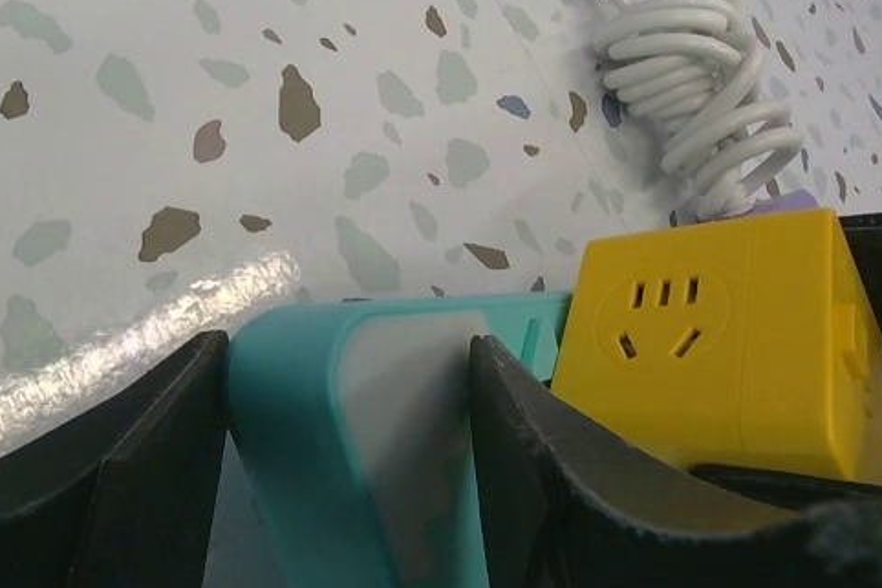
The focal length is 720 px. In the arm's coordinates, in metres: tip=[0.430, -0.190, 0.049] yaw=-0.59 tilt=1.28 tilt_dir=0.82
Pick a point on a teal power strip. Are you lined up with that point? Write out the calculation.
Teal power strip: pixel (348, 394)
Going straight down, the gripper lands at: (347, 349)
Gap right in the image ≈ -0.012 m
Gap up in the image ≈ -0.014 m
Image right, in the arm's axes = (cos(yaw), sin(yaw)) = (cos(-0.59), sin(-0.59)) = (0.831, -0.556)
Image up, in the arm's axes = (-sin(yaw), cos(yaw)) = (0.556, 0.831)
Move = gap right × image right + gap up × image up = -0.012 × (0.831, -0.556) + (-0.014) × (0.556, 0.831) = (-0.018, -0.005) m
New position = tip + move = (0.430, -0.190) + (-0.018, -0.005) = (0.412, -0.195) m
Length of the move = √((-0.018)² + (-0.005)²) = 0.019 m
Lined up (within 0.02 m)? 0.019 < 0.02, so yes
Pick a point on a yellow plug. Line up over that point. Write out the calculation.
Yellow plug: pixel (723, 343)
Going straight down, the gripper lands at: (347, 349)
Gap right in the image ≈ 0.070 m
Gap up in the image ≈ 0.001 m
Image right, in the arm's axes = (cos(yaw), sin(yaw)) = (cos(-0.59), sin(-0.59)) = (0.831, -0.556)
Image up, in the arm's axes = (-sin(yaw), cos(yaw)) = (0.556, 0.831)
Move = gap right × image right + gap up × image up = 0.070 × (0.831, -0.556) + 0.001 × (0.556, 0.831) = (0.059, -0.038) m
New position = tip + move = (0.430, -0.190) + (0.059, -0.038) = (0.489, -0.228) m
Length of the move = √(0.059² + (-0.038)²) = 0.070 m
Lined up before moving (within 0.02 m)? 0.070 ≥ 0.02, so no
